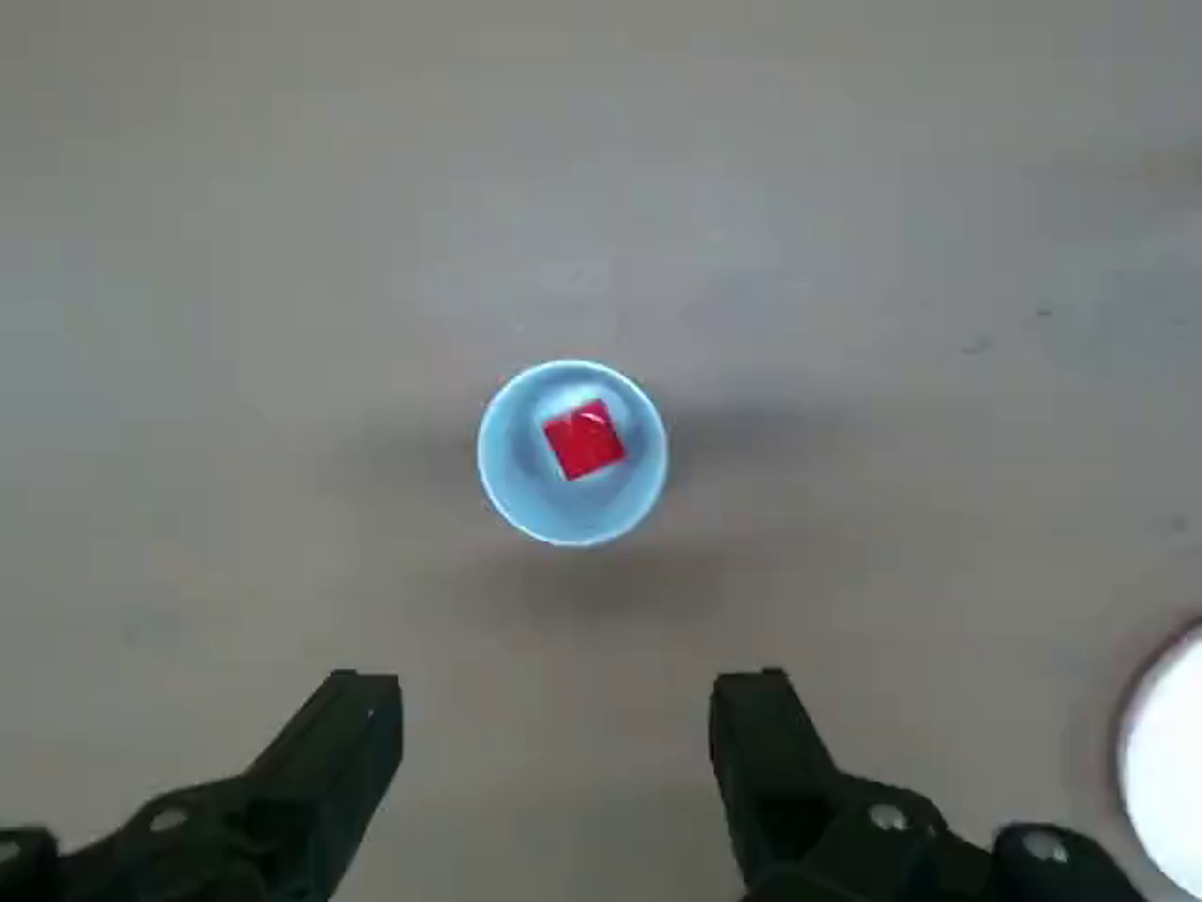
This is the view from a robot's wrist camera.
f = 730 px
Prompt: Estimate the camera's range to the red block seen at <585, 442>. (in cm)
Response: 33.7 centimeters

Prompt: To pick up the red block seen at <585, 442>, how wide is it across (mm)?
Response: 31 millimeters

